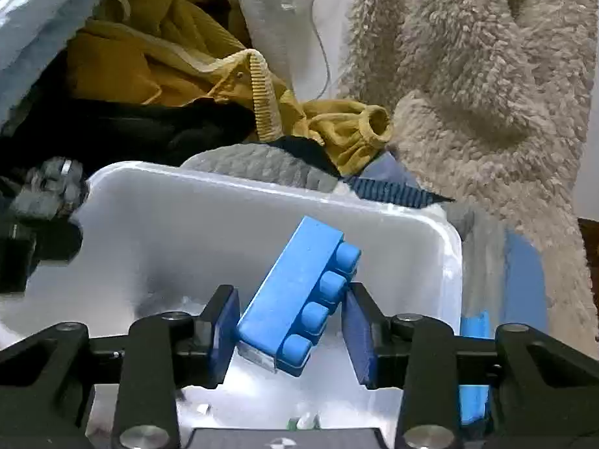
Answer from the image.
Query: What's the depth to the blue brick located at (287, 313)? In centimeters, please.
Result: 12.8
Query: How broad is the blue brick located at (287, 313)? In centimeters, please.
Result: 2.1
